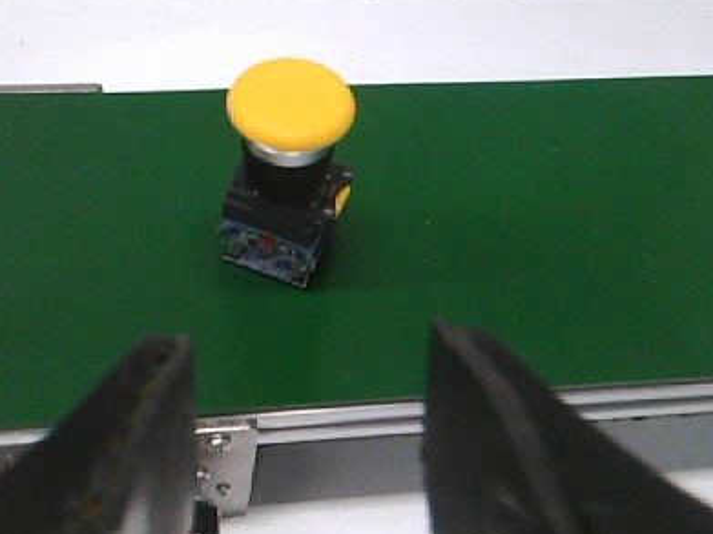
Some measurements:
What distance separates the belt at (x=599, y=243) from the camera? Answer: 0.340 meters.
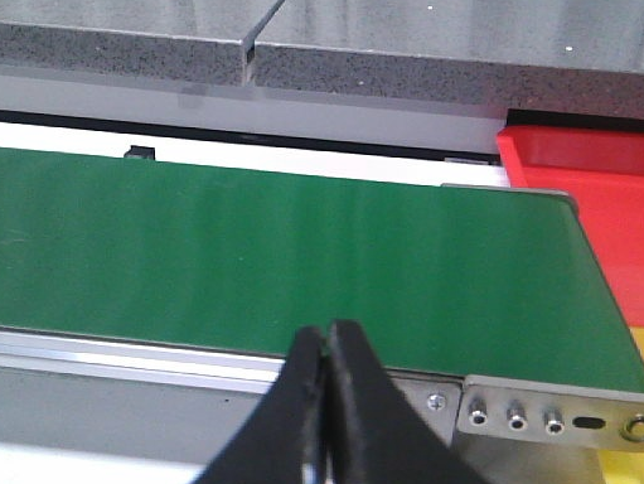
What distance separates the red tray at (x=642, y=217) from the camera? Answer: 0.479 meters.
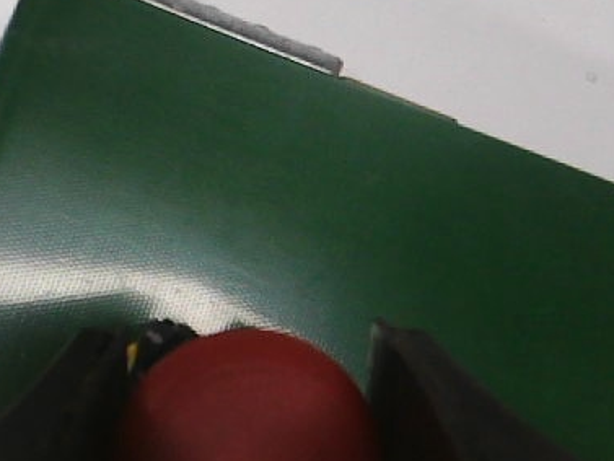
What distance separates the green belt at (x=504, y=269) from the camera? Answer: 0.203 meters.
